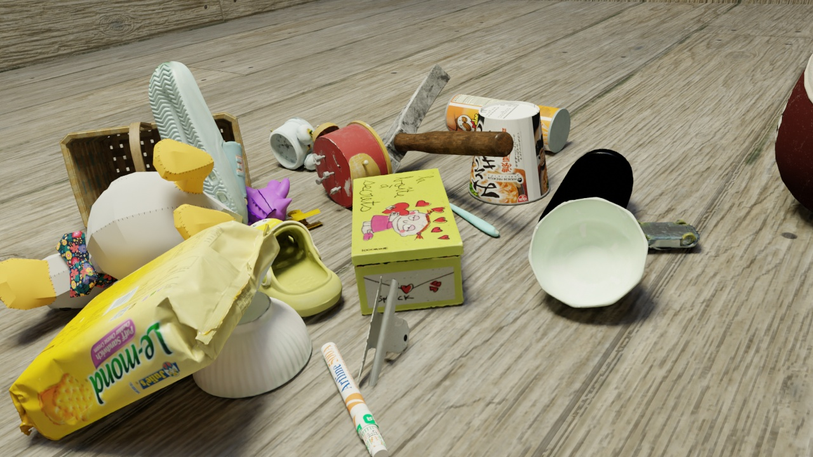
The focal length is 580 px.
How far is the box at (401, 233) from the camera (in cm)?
70.9
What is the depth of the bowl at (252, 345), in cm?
57.1
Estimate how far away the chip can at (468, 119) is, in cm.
104.2
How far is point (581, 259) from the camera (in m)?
0.589
